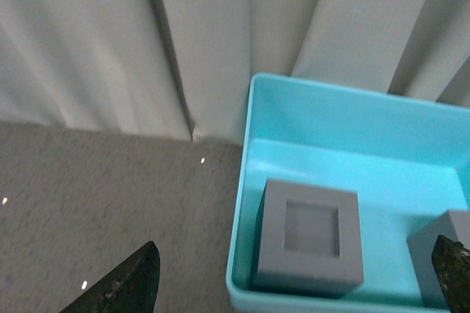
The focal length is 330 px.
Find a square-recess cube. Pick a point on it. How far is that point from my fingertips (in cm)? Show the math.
Where the fingertips would meet: at (294, 250), depth ≈ 10.2 cm
Square-recess cube: at (307, 243), depth ≈ 28.6 cm
Ahead = object depth - fingertip depth = 28.6 - 10.2 = 18.4 cm
Right of the fingertips ≈ 3.1 cm
Down from the fingertips ≈ 2.7 cm
Distance = √(ahead² + right² + down²) = √(18.4² + 3.1² + 2.7²) = 18.9 cm
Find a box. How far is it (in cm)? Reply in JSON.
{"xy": [418, 159], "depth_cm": 45.2}
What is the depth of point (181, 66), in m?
0.299
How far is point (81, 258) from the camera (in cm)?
32.5
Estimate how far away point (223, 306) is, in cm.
32.0
